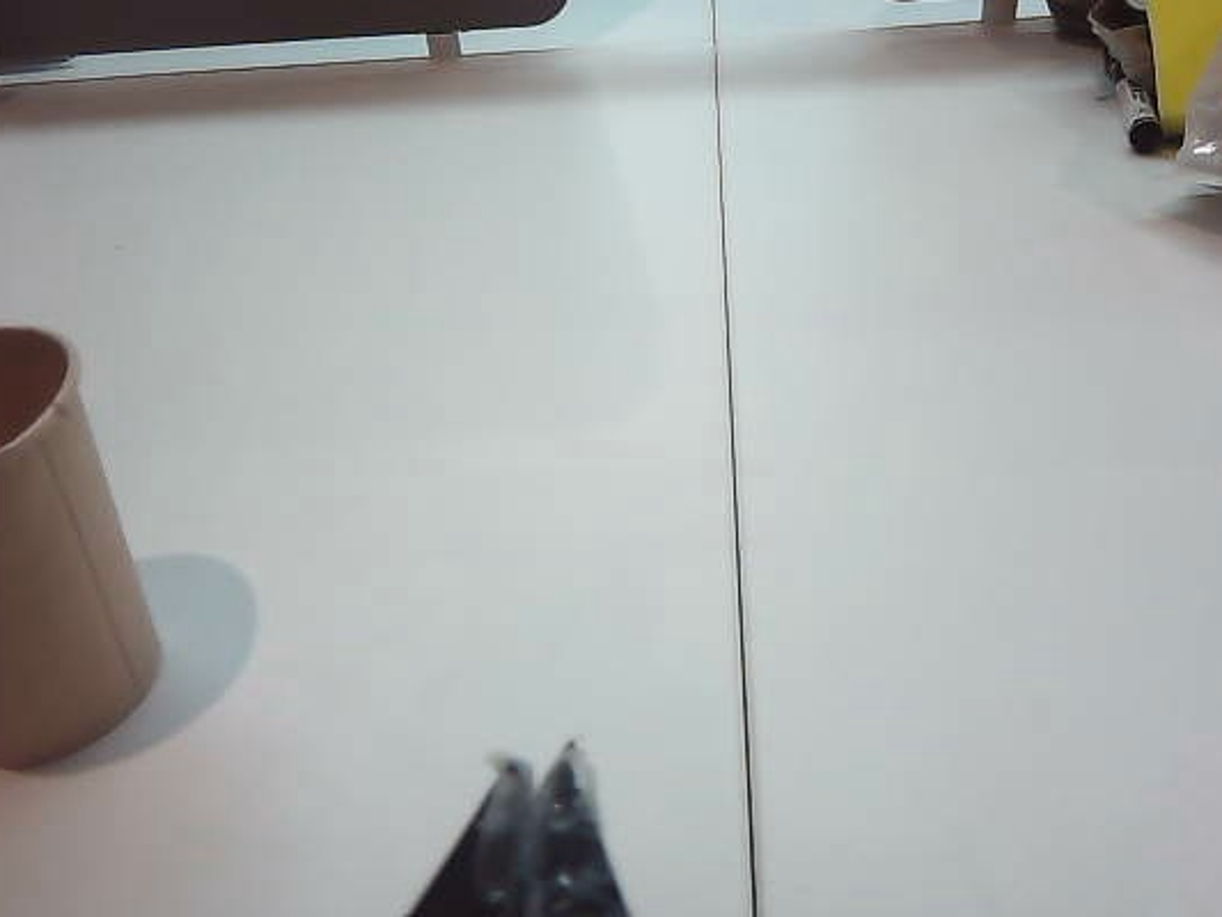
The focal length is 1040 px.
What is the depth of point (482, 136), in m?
0.638
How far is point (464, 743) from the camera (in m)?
0.263
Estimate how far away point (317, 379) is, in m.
0.416
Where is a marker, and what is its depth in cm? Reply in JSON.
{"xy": [1133, 106], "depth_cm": 56.7}
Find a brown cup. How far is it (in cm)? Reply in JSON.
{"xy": [8, 546], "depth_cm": 23.2}
